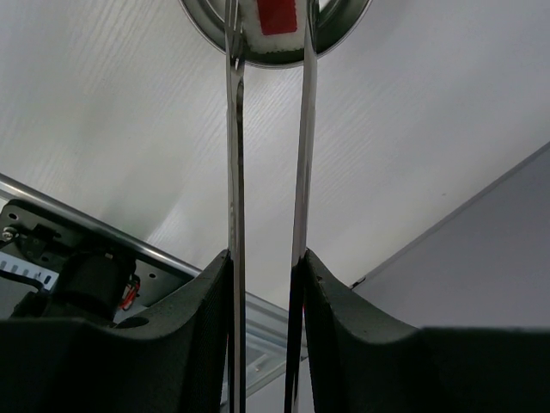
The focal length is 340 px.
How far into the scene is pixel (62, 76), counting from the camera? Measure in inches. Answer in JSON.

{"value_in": 9.5}

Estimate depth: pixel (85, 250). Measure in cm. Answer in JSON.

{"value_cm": 33.0}

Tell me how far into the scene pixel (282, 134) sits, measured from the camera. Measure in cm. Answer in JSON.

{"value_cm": 27.9}

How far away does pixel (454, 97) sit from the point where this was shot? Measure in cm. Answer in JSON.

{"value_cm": 26.6}

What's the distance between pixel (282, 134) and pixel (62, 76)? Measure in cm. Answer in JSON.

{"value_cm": 16.9}

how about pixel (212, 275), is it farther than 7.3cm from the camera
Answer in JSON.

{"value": true}

